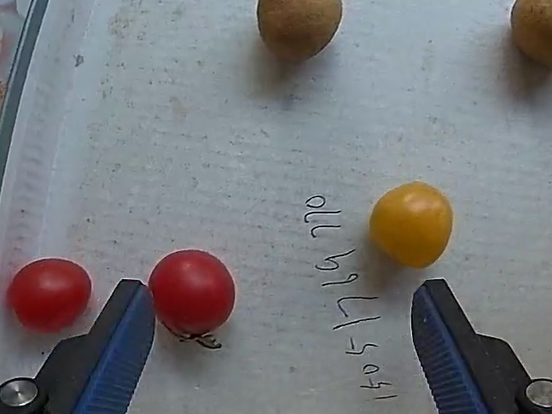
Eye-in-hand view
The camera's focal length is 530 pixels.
1. Scanning the image column by column from left to right, which do you reach first, the red cherry tomato at (47,292) or the small yellow tomato at (412,218)?
the red cherry tomato
2. If you cut the photo vertically between the small yellow tomato at (412,218) and the red cherry tomato at (47,292), would the red cherry tomato at (47,292) be on the right-hand piece?
no
